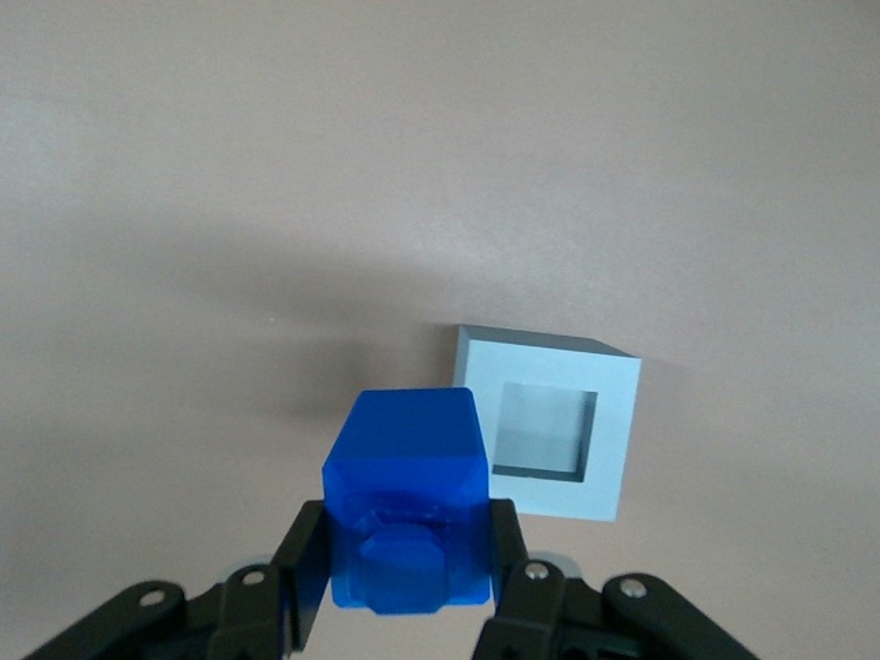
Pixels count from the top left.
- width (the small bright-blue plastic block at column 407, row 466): 1.7 inches
